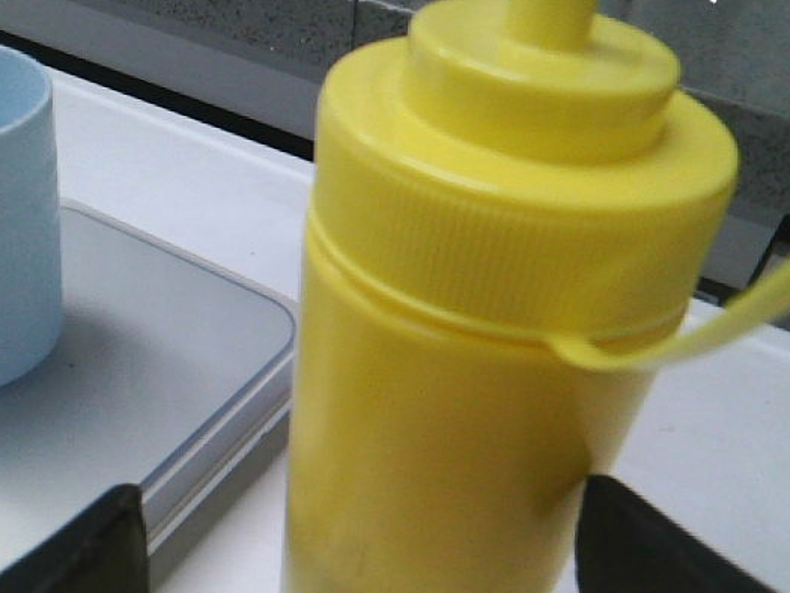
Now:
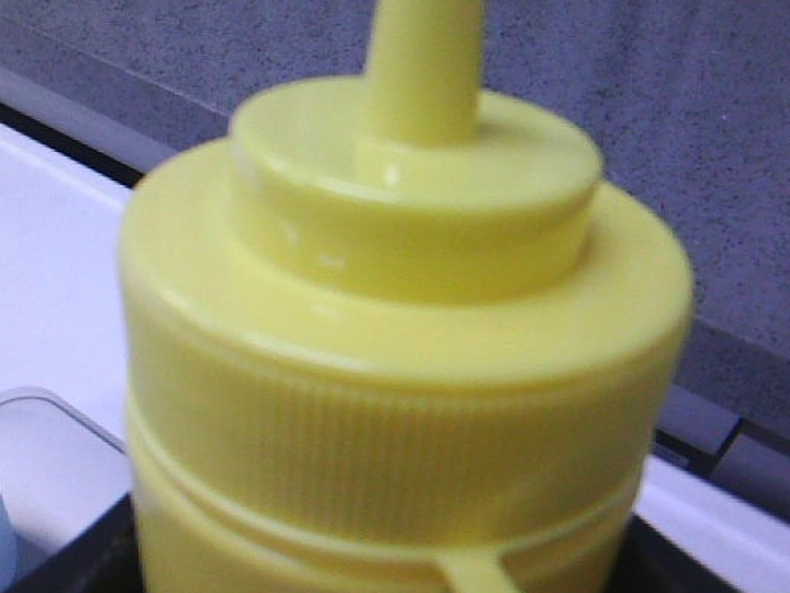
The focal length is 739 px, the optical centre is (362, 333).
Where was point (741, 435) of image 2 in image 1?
[773, 256]
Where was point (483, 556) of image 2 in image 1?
moved
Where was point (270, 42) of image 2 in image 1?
out of view
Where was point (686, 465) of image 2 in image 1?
[717, 303]
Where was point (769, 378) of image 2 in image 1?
out of view
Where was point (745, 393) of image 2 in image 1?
out of view
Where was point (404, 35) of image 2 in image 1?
out of view
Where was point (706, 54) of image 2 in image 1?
out of view
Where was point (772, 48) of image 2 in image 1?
out of view
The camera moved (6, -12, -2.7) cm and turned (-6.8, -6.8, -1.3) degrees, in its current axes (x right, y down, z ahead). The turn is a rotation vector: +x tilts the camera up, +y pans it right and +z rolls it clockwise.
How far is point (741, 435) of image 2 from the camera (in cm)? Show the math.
Same point in image 1: (773, 256)
Lens distortion: small
With the camera's turn undone = (773, 256) rotated by (6.8, 6.8, 1.3) degrees = (910, 167)
Parallax in y = 167 − 435 = -268 px
Pixels from centre = 167 − 333 = -166 px
Depth = (focal length × move down − pixels from centre × move ahead) / parallax = (739 × (-12) − (-166) × (-2.7)) / (-268) = (-8868 − 448.2) / (-268) = -9316.2 / (-268) = 34.8 cm
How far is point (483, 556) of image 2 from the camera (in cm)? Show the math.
Same point in image 1: it moved, so can't triangulate
Estimated depth ≈ 6.8 cm
